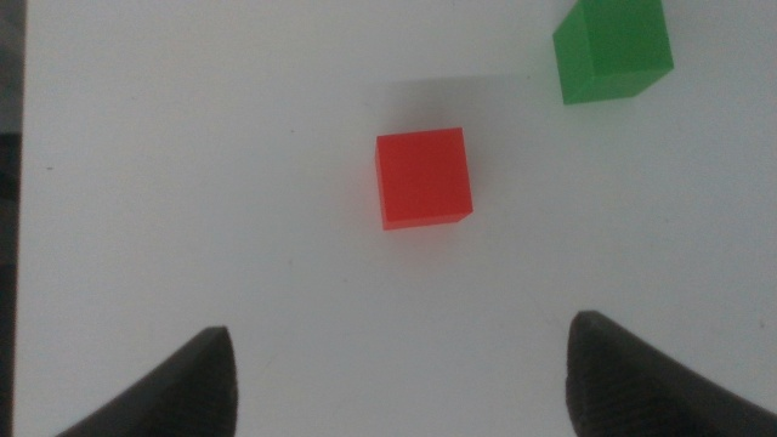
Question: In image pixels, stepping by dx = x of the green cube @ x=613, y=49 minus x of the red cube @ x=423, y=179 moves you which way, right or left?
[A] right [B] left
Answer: A

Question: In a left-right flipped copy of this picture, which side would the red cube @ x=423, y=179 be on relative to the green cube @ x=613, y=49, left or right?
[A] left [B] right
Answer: B

